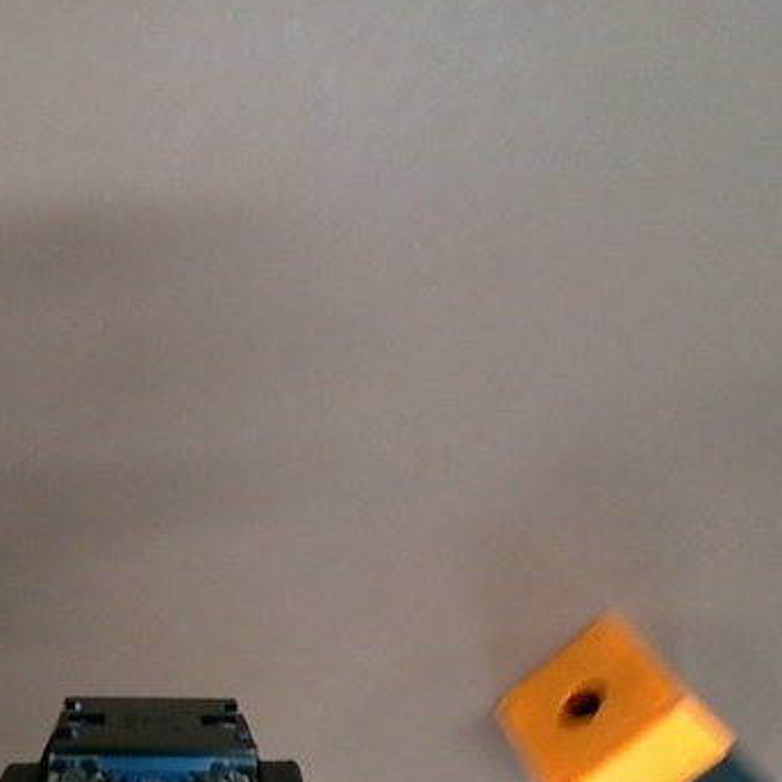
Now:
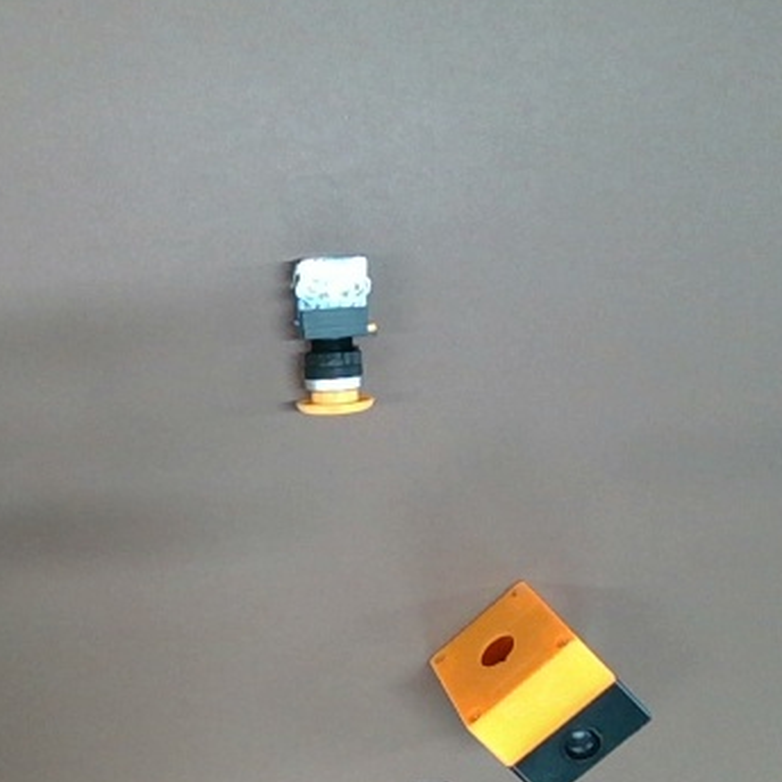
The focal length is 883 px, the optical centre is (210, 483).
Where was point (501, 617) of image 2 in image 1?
[585, 658]
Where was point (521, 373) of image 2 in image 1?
[620, 374]
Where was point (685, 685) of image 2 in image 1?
out of view
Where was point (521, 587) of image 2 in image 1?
[609, 620]
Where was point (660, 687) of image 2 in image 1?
[765, 730]
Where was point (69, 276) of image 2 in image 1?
[66, 264]
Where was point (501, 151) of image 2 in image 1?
[608, 97]
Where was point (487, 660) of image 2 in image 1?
[569, 712]
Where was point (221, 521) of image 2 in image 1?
[255, 551]
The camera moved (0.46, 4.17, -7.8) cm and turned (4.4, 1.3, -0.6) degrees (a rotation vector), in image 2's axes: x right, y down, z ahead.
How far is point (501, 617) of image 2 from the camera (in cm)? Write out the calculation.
Same point in image 1: (585, 658)
Lens distortion: small
With the camera's turn undone = (585, 658) rotated by (-4.4, -1.3, 0.6) degrees = (566, 732)
Parallax in y = 732 - 617 = 115 px
Pixels from centre = 732 - 483 = 249 px
Depth = (focal length * move down - pixels from centre * move ahead) / parallax = (883 * 4.17 - 249 * (-7.8)) / 115 = (3682.11 - (-1942.2)) / 115 = 5624.31 / 115 = 48.9 cm
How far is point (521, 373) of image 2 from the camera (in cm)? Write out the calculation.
Same point in image 1: (620, 374)
Lens distortion: small
With the camera's turn undone = (620, 374) rotated by (-4.4, -1.3, 0.6) degrees = (594, 447)
Parallax in y = 447 - 373 = 74 px
Pixels from centre = 447 - 483 = -36 px
Depth = (focal length * move down - pixels from centre * move ahead) / parallax = (883 * 4.17 - (-36) * (-7.8)) / 74 = (3682.11 - 280.8) / 74 = 3401.31 / 74 = 46.0 cm
